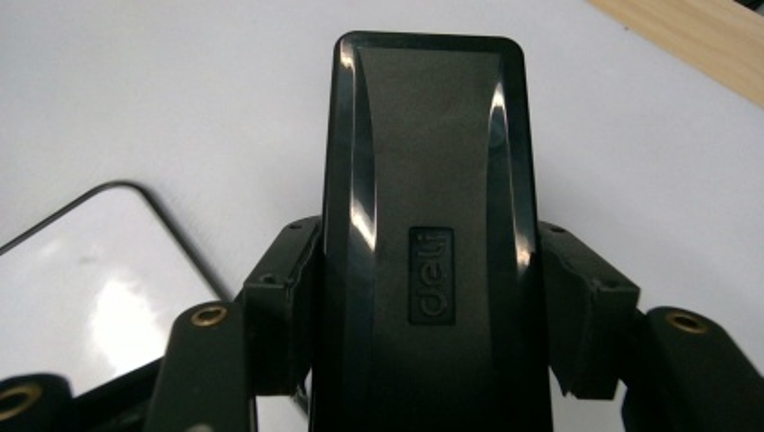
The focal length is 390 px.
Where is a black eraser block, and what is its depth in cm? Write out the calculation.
Position in the image: (427, 236)
Endpoints: (325, 231), (534, 231)
Span in pixels = 534 - 325 = 209 px
Physical span ~ 4.2 cm
Depth = focal length * physical span / span in pixels = 390 * 4.2 / 209 = 7.8 cm
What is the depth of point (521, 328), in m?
0.073
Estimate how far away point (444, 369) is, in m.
0.070
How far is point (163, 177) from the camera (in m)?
0.189
